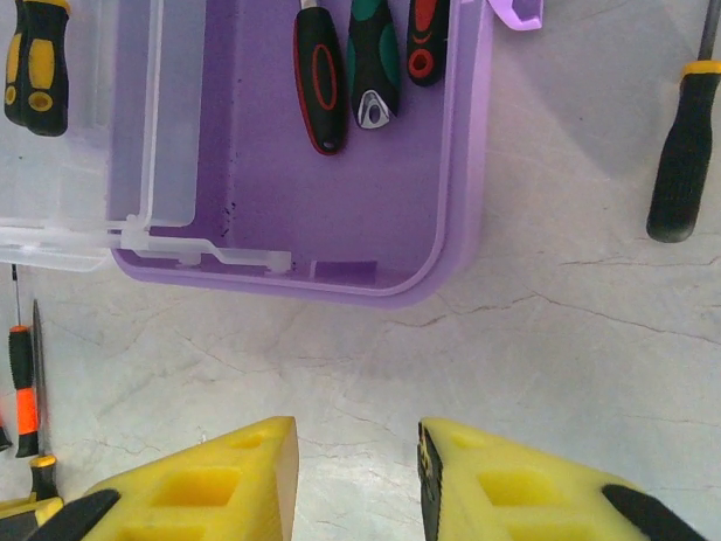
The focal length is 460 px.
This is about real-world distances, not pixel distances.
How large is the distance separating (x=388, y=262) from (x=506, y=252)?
0.053 meters

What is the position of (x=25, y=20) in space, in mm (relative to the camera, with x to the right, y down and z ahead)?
(-145, -108, 193)

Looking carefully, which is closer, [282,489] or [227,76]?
[282,489]

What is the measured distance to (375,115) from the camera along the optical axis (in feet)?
0.664

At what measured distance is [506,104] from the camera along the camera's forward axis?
0.637 feet

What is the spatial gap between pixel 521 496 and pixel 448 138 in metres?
0.094

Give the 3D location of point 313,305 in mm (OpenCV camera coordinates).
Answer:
(-24, 18, 235)

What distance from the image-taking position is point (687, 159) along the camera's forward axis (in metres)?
0.154

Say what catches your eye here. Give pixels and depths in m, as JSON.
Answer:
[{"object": "slim black screwdriver", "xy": [686, 150], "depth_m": 0.154}]

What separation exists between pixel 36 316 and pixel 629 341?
15.04 inches

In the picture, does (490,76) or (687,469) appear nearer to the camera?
(687,469)

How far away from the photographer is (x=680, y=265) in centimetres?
16.9

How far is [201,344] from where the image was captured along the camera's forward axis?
0.877ft

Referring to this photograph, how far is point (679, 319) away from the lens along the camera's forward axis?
0.169 metres

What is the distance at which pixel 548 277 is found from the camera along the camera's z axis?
18.8 centimetres

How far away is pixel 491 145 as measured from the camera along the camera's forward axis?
0.197 meters

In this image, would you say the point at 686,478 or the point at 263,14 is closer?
the point at 686,478

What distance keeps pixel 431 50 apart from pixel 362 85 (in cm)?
3.2
